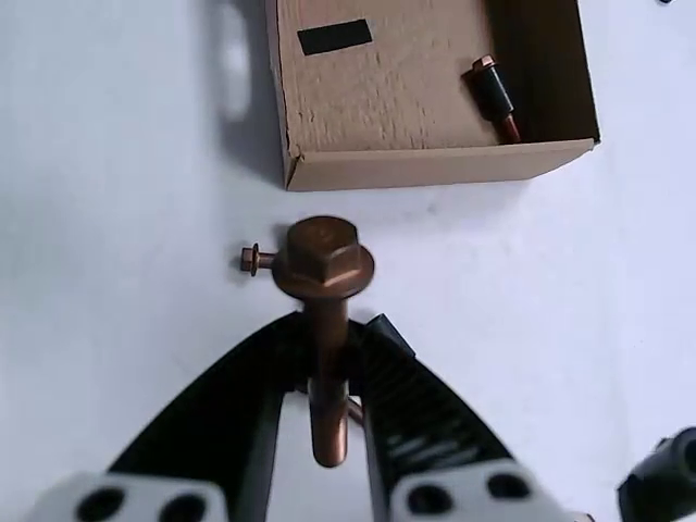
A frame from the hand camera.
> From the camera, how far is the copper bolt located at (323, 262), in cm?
10.6 cm
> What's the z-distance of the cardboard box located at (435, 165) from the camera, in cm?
28.8 cm
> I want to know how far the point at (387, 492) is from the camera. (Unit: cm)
7.7 cm
